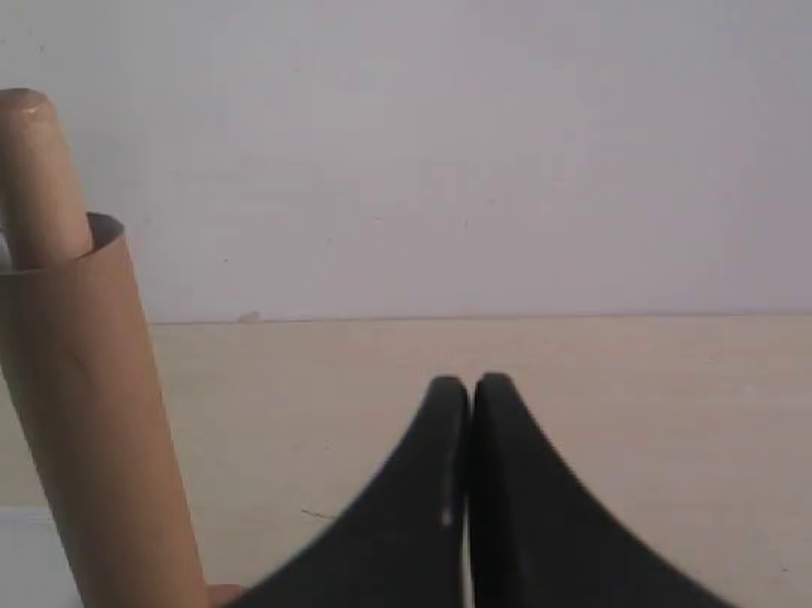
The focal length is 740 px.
(1) In this picture, the brown cardboard tube at <75, 343> is left of the gripper or right?
A: left B: right
Solution: A: left
(2) Along the gripper's pointing direction, how far is the fingertip plane from the brown cardboard tube at <75, 343>?
A: 26 cm B: 51 cm C: 6 cm D: 13 cm
Solution: D: 13 cm
